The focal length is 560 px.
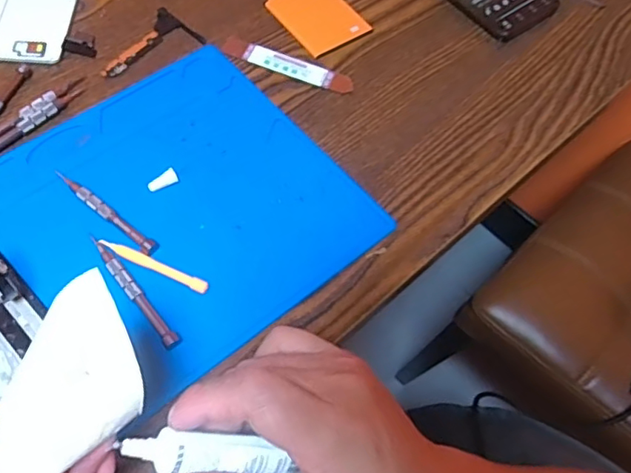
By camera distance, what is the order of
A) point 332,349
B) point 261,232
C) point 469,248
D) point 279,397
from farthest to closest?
point 469,248
point 261,232
point 332,349
point 279,397

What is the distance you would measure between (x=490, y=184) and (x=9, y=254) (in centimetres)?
36.1

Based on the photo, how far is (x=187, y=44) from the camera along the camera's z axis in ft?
1.588

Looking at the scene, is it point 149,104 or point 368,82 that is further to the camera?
point 368,82

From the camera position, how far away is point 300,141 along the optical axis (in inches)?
17.57

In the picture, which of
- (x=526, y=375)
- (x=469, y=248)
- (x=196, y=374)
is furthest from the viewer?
(x=469, y=248)

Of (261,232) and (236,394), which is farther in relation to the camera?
(261,232)

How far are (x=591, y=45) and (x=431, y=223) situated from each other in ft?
0.838

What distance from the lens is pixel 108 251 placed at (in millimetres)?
373

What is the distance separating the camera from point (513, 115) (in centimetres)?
49.5

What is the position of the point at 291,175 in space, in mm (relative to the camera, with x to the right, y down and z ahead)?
(-20, -47, 431)

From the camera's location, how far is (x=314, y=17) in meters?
0.514

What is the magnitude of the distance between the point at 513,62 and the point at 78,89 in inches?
14.92

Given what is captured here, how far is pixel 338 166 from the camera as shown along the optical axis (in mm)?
443

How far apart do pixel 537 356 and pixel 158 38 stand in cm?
58.6

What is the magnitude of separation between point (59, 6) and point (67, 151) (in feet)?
0.542

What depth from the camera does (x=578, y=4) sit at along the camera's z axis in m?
0.578

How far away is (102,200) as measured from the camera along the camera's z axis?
0.391 metres

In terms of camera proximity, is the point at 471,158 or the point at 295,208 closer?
the point at 295,208

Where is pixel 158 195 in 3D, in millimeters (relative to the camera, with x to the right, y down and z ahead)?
(-117, -31, 403)

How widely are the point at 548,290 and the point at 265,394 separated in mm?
684

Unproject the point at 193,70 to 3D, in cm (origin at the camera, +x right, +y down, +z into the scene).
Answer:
(-10.4, -14.1, 46.7)

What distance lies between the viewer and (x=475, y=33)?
53.6 cm
